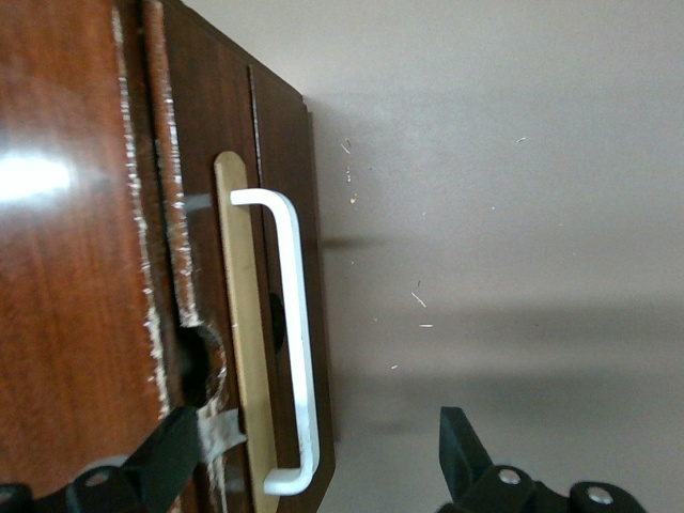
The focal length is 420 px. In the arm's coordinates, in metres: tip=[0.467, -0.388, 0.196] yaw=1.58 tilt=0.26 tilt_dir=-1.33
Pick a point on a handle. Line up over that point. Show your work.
Handle: at (297, 353)
Going straight down, the gripper lands at: (391, 299)
Offset right in the picture: about -0.025 m
Offset up in the picture: about 0.008 m (measured parallel to the ground, though from here the point appears below the landing spot)
Picture right, in the arm's axes = (cos(yaw), sin(yaw)) = (cos(1.58), sin(1.58)) = (-0.009, 1.000)
Picture up, in the arm's axes = (-sin(yaw), cos(yaw)) = (-1.000, -0.009)
Move = offset right * picture right + offset up * picture up = -0.025 * (-0.009, 1.000) + 0.008 * (-1.000, -0.009) = (-0.008, -0.025) m
Goal = tip + move = (0.467, -0.388) + (-0.008, -0.025) = (0.459, -0.413) m
Distance to move = sqrt((-0.008)^2 + (-0.025)^2) = 0.026 m
Lined up already (within 0.02 m)? 0.026 >= 0.02, so no
